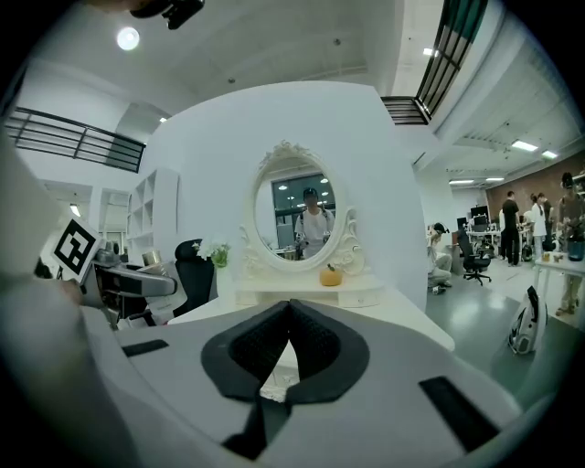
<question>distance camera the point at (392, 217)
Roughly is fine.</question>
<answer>Its depth is about 0.57 m.</answer>
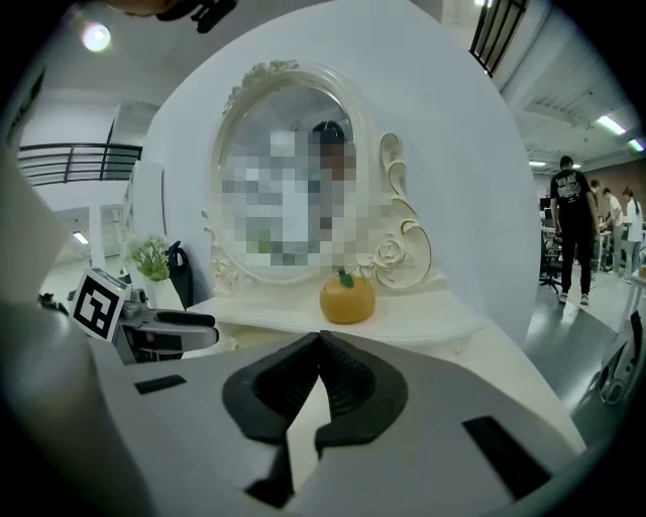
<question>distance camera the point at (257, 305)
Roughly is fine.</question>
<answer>Its depth is about 0.38 m.</answer>
